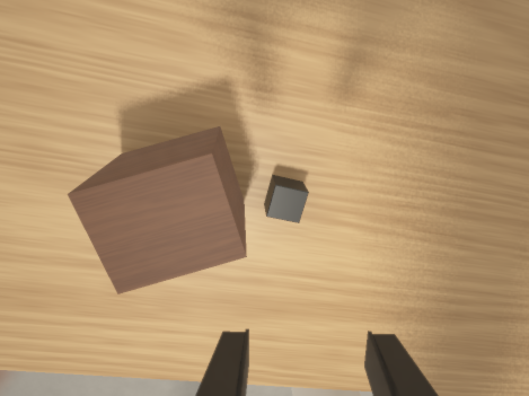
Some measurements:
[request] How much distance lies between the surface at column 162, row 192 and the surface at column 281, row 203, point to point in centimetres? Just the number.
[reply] 8.6
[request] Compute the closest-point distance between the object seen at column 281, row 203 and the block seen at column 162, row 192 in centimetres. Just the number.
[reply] 1.4
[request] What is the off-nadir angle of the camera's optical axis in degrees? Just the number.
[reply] 22
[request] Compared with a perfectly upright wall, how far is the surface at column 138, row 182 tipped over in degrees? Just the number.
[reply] 89
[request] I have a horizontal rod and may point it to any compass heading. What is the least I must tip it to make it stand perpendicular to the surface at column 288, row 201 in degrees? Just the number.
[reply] 90
